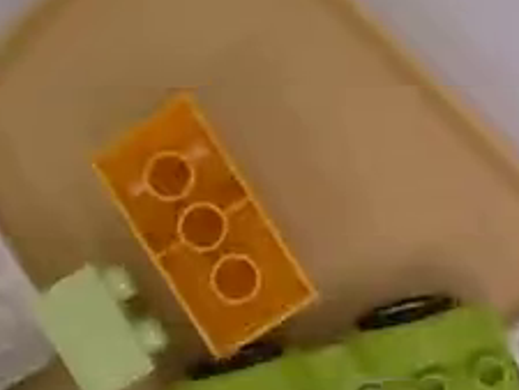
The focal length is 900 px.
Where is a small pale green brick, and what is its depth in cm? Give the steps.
Location: (109, 347)
Edges: (69, 275), (134, 381)
Size in pixels = sqrt((134 - 69)^2 + (381 - 275)^2) = 124 px
True size: about 3.2 cm
Depth = focal length * true size / size in pixels = 900 * 3.2 / 124 = 23.2 cm
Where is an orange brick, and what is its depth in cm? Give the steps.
Location: (194, 215)
Edges: (138, 128), (269, 329)
Size in pixels = sqrt((269 - 138)^2 + (329 - 128)^2) = 240 px
True size: about 6.4 cm
Depth = focal length * true size / size in pixels = 900 * 6.4 / 240 = 24.0 cm
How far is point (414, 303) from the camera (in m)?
0.251
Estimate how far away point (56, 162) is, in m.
0.260
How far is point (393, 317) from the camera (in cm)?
24.5
